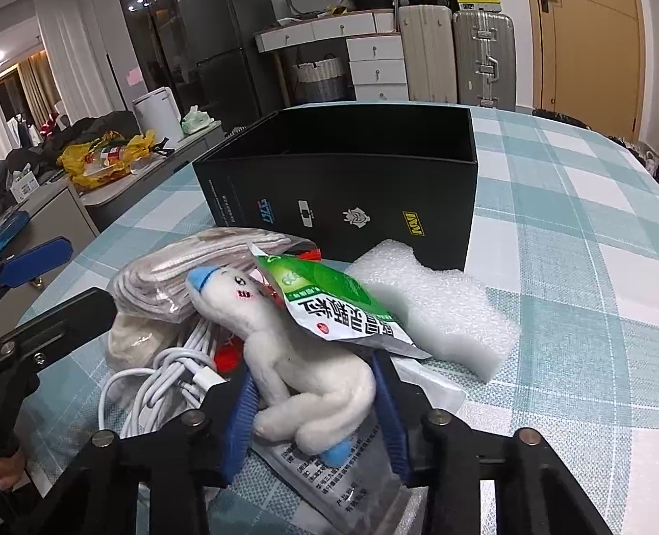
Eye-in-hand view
Locate a white foam block and estimate the distance from the camera (cm). If it isn't there, say "absent".
[442, 306], 14 centimetres

Locate a printed plastic bag with one point. If it isn't there, say "absent".
[350, 484]

How much distance separates the camera from the surface at [559, 137]? Measure in cm. A rough figure will do.
approximately 34 centimetres

Depth estimate for the white plush toy, please. Measure in cm. A rough figure will do. If it isn't there, say "absent".
approximately 10 centimetres

What is the depth value of the green snack packet? Measure in cm. A rough figure will do. If it isn't there, say "absent".
approximately 10 centimetres

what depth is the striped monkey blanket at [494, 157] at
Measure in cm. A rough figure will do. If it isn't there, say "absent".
absent

